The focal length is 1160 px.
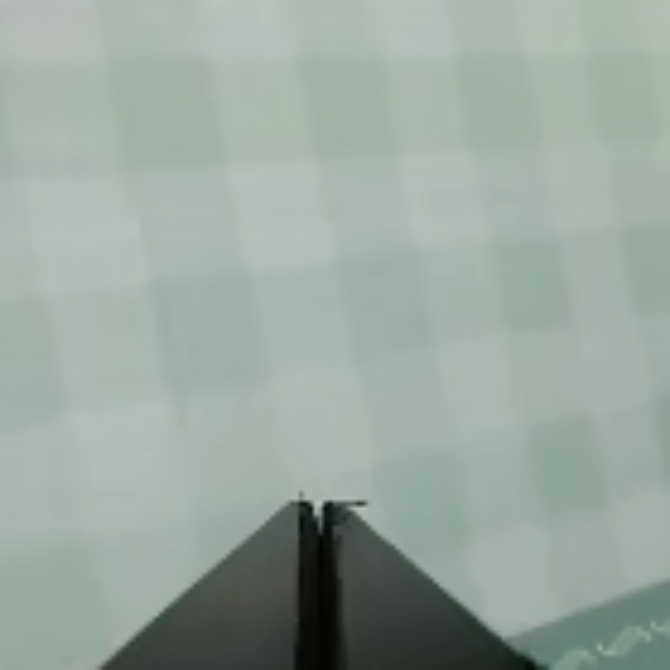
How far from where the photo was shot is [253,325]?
1.379 feet

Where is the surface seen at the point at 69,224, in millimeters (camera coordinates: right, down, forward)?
(-89, -37, 389)

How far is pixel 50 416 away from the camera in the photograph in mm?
376

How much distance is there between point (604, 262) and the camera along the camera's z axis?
517mm

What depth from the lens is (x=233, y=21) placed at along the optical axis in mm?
434

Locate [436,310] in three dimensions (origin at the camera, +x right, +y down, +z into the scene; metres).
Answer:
(0.041, -0.010, 0.465)

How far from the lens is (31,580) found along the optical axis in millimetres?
365

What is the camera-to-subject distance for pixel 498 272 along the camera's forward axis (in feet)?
1.590

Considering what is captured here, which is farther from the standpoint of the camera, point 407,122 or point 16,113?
point 407,122

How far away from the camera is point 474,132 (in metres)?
0.487

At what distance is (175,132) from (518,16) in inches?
7.03

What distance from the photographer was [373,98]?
0.462 m

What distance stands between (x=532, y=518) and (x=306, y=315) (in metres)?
0.131

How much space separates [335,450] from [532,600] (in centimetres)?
11.1

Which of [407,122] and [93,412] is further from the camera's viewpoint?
[407,122]

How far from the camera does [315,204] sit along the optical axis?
44.2 centimetres

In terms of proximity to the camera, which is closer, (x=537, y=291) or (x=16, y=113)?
(x=16, y=113)

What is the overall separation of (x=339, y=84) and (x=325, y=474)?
15.2 centimetres

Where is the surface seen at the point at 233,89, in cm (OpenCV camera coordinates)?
(-3.7, -9.1, 43.0)

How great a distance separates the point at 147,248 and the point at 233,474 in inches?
3.34

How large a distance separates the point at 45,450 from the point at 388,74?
20.5cm
